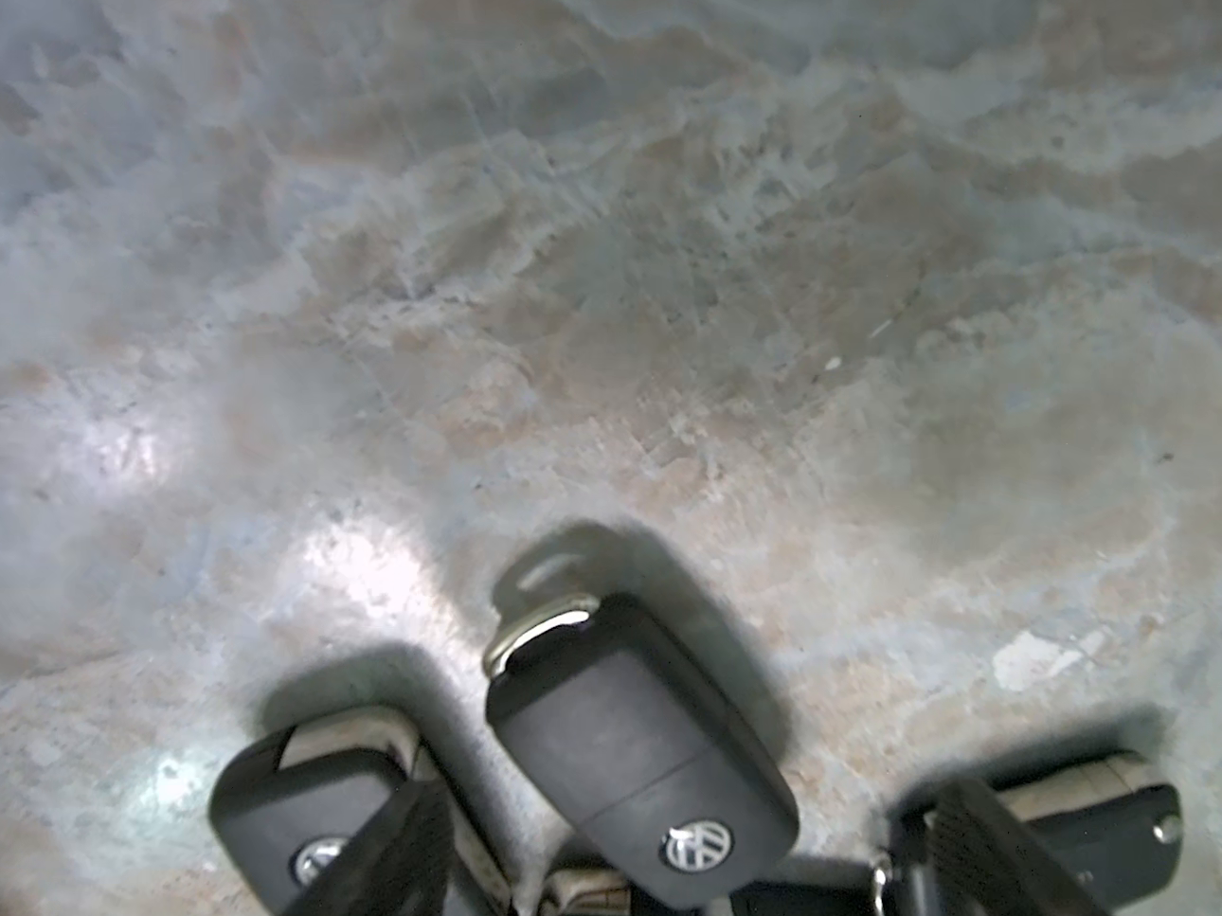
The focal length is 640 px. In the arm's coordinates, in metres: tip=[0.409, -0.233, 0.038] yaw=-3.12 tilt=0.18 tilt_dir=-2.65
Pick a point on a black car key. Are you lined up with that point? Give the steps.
Black car key: pixel (618, 727)
Spot straight below the gripper: (672, 731)
Error right in the image ≈ -0.009 m
Error up in the image ≈ 0.001 m
Image right, in the arm's axes = (cos(yaw), sin(yaw)) = (cos(-3.12), sin(-3.12)) = (-1.000, -0.022)
Image up, in the arm's axes = (-sin(yaw), cos(yaw)) = (0.022, -1.000)
Move = error right × image right + error up × image up = -0.009 × (-1.000, -0.022) + 0.001 × (0.022, -1.000) = (0.009, -0.001) m
New position = tip + move = (0.409, -0.233) + (0.009, -0.001) = (0.418, -0.234) m
Distance to move = √(0.009² + (-0.001)²) = 0.009 m
Lined up (within 0.02 m)? 0.009 < 0.02, so yes
